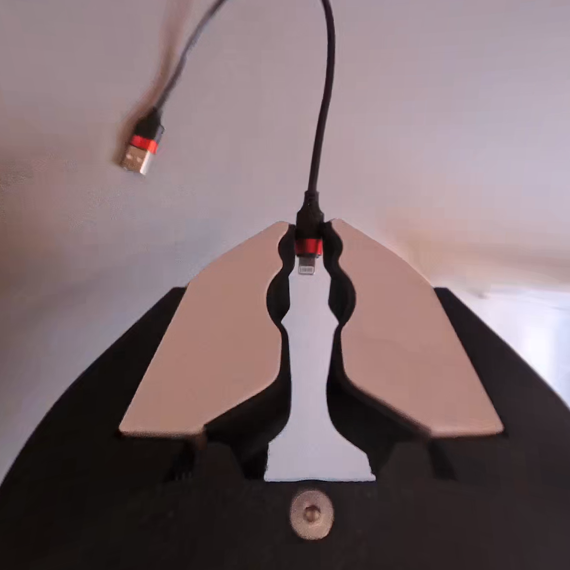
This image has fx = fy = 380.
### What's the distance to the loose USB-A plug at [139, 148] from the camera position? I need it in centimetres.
Relative to the camera, the loose USB-A plug at [139, 148] sits at a depth of 20.0 cm.

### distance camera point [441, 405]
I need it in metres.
Point [441, 405] appears at a camera distance of 0.068 m.

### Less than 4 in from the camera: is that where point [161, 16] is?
No.

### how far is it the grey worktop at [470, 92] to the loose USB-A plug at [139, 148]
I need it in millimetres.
The 3D distance between the grey worktop at [470, 92] and the loose USB-A plug at [139, 148] comes to 208 mm.

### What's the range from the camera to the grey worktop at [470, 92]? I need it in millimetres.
Looking through the camera, the grey worktop at [470, 92] is about 228 mm away.

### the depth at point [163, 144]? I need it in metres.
Point [163, 144] is at a depth of 0.206 m.

